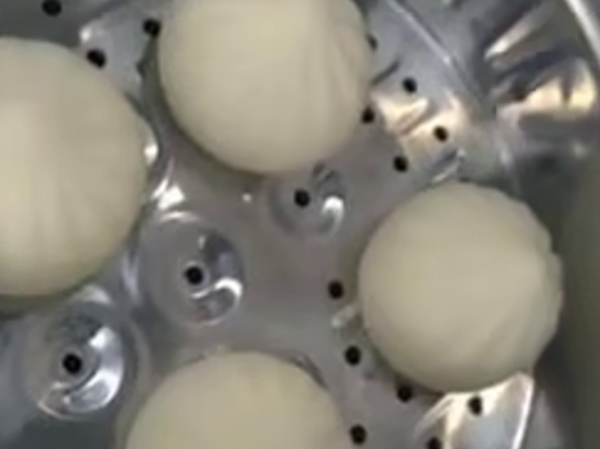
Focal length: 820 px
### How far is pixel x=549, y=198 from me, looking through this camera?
Its depth is about 30 cm.

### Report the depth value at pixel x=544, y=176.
The depth is 30 cm.

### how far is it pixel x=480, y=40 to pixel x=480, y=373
Straight line: 12 cm.

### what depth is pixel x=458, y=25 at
31 cm, roughly.

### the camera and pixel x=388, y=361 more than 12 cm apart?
Yes.

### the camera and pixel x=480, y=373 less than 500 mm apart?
Yes.

